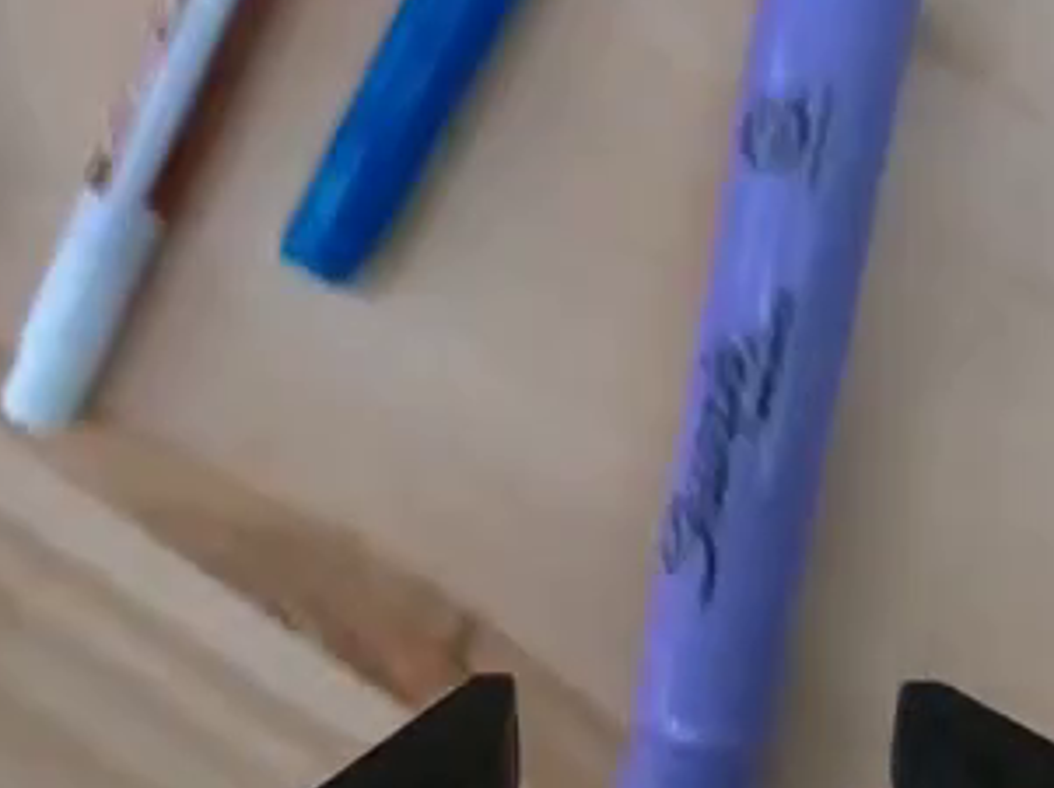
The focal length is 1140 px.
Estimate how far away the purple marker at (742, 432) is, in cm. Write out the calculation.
Actual span ≈ 1.6 cm
Endpoints: (682, 421), (823, 448)
Apparent span = sqrt((823 - 682)^2 + (448 - 421)^2) = 144 px
Depth = focal length * actual span / apparent span = 1140 * 1.6 / 144 = 12.7 cm
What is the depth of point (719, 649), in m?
0.13
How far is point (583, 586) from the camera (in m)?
0.15
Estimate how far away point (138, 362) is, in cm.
15.5
